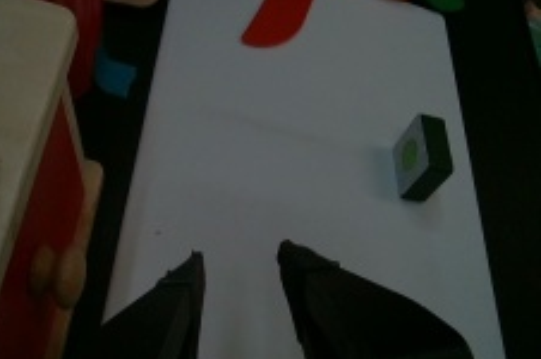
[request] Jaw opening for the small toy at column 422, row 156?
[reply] Around 3.7 cm.
